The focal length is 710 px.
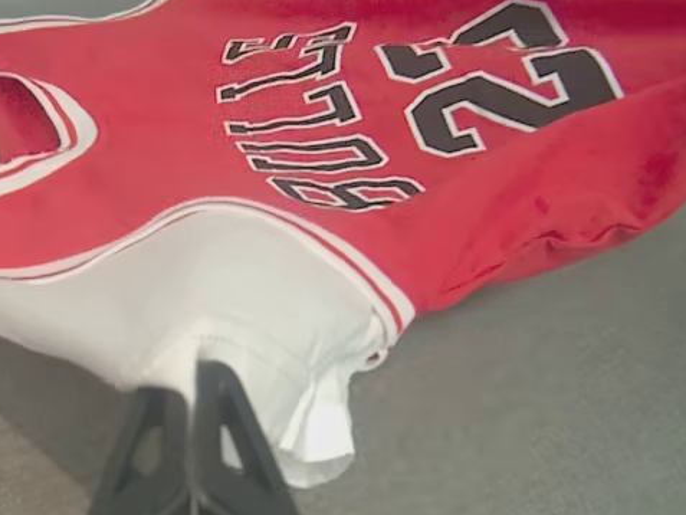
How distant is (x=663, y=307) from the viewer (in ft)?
1.26

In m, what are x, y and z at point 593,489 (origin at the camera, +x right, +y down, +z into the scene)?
(0.106, 0.100, 0.316)

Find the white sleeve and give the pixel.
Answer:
(222,315)

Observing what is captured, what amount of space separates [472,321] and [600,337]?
6.6 centimetres

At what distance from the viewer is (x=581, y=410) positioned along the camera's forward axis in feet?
1.09

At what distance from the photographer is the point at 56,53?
1.155ft

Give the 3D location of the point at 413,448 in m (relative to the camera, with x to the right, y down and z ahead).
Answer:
(0.029, 0.079, 0.296)

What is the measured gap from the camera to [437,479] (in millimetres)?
293

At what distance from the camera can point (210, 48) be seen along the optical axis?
0.38 metres

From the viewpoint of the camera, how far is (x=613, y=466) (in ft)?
1.07

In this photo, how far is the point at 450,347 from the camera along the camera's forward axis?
32.6 centimetres

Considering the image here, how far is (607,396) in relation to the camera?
34.2 centimetres

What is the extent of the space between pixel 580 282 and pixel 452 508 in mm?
139
